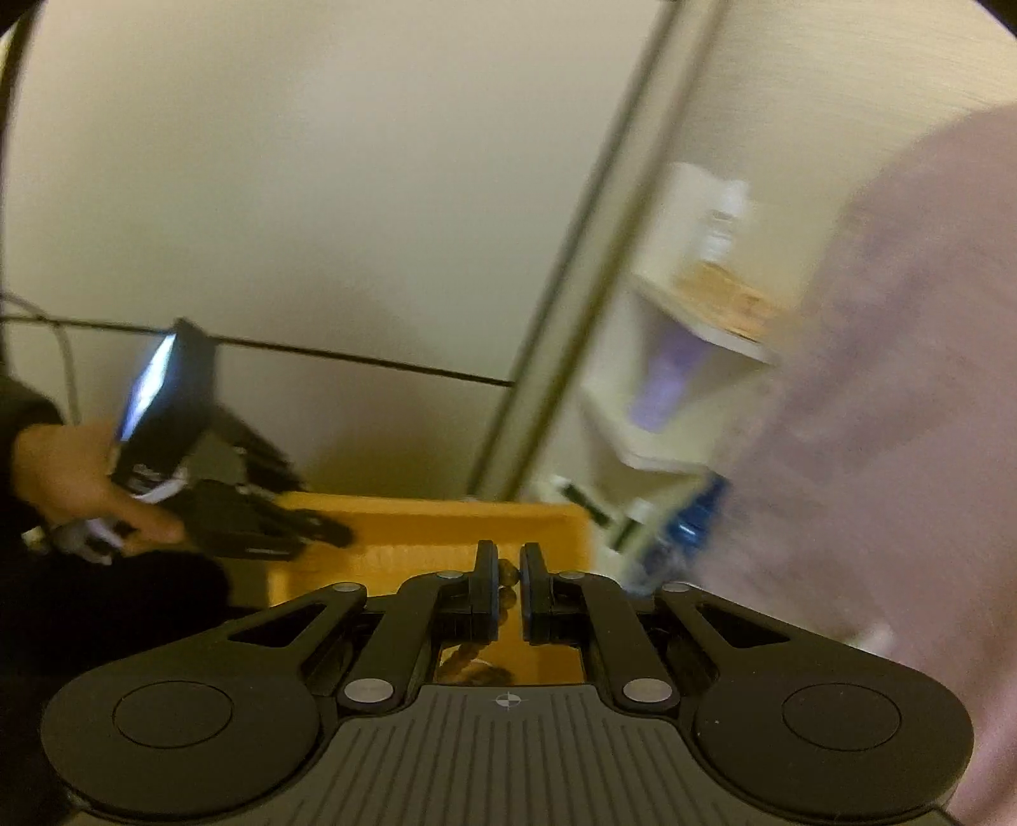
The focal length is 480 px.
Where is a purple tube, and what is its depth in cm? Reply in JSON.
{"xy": [679, 354], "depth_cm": 41.1}
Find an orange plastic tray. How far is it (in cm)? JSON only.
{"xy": [404, 537], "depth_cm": 37.5}
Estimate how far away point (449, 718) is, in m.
0.05
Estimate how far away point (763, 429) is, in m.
0.37
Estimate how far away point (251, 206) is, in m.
0.46
